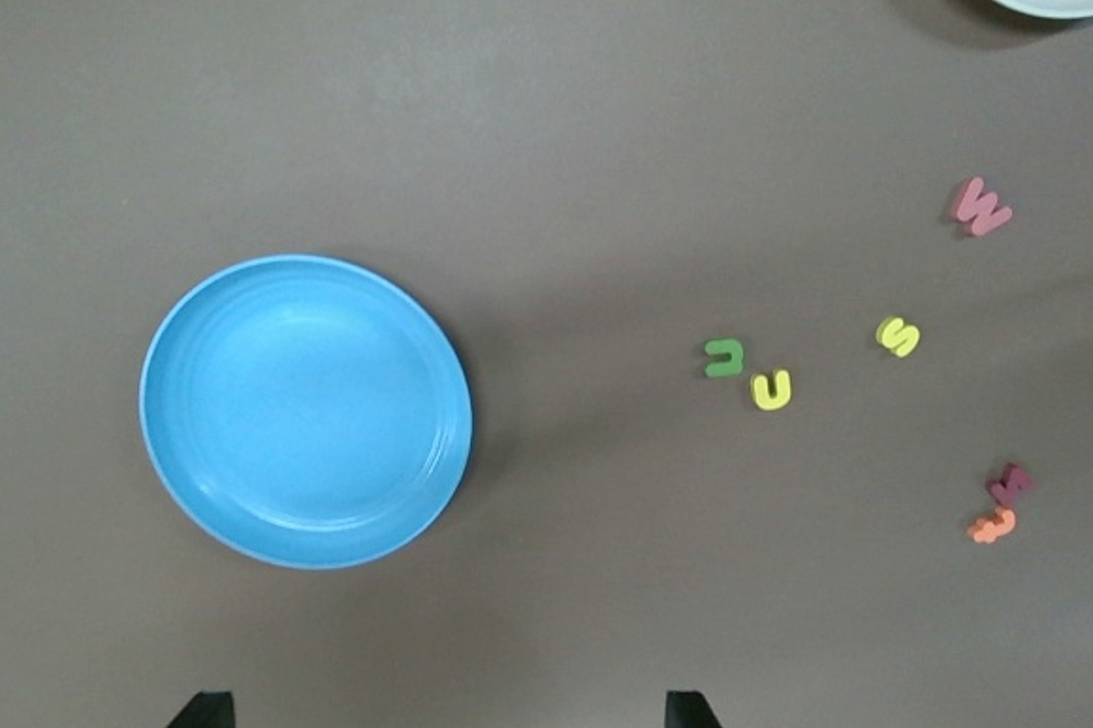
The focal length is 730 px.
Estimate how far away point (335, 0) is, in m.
0.390
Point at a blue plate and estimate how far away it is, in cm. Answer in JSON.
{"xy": [307, 405], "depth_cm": 45.5}
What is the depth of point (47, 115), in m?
0.401
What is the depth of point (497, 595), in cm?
50.8
